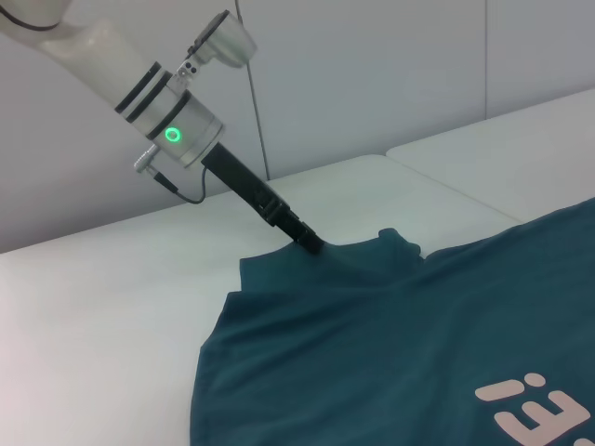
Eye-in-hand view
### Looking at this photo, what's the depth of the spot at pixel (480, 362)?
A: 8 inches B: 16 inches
B: 16 inches

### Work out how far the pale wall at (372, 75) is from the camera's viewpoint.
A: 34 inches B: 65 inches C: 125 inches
A: 34 inches

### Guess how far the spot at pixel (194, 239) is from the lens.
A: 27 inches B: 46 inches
A: 27 inches

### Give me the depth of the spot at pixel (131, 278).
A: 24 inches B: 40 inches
A: 24 inches

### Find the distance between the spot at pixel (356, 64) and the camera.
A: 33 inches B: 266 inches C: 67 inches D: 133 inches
A: 33 inches

